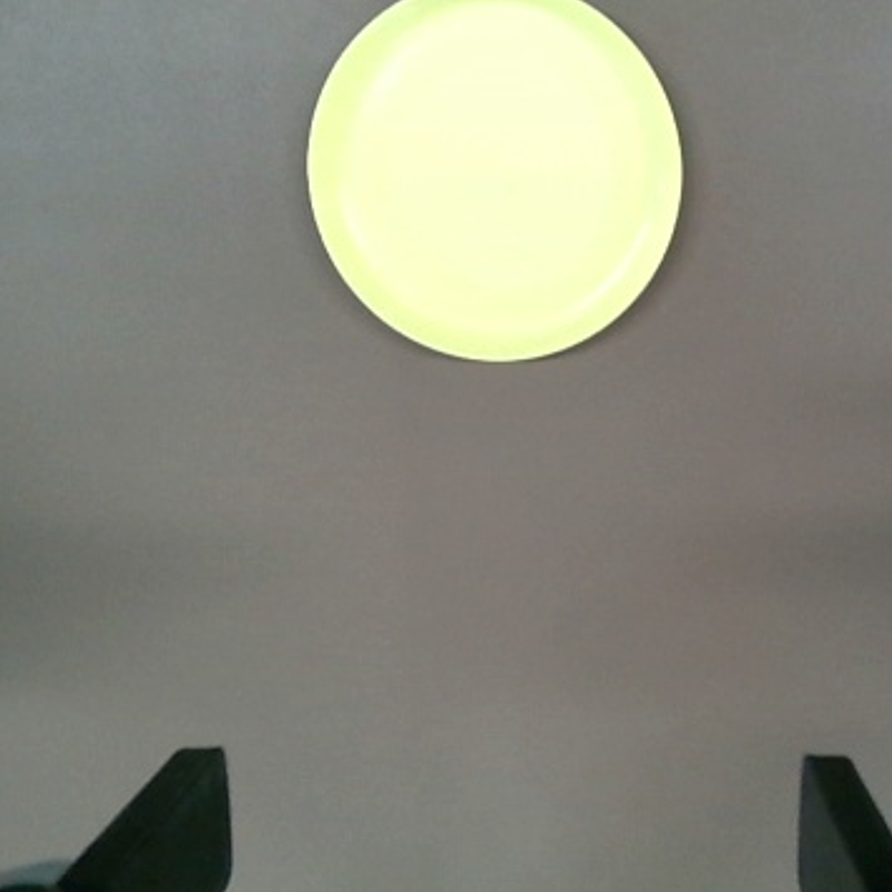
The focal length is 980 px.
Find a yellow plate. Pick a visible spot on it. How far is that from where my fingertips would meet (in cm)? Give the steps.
Where the fingertips would meet: at (525, 780), depth ≈ 16.4 cm
Yellow plate: at (496, 169), depth ≈ 49.5 cm
Forward = object depth − fingertip depth = 49.5 − 16.4 = 33.1 cm
Right of the fingertips ≈ -3.7 cm
Down from the fingertips ≈ -19.0 cm
Distance = √(forward² + right² + down²) = √(33.1² + (-3.7)² + (-19.0)²) = 38.3 cm
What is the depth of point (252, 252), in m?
0.51
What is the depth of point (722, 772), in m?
0.57
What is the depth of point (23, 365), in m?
0.52
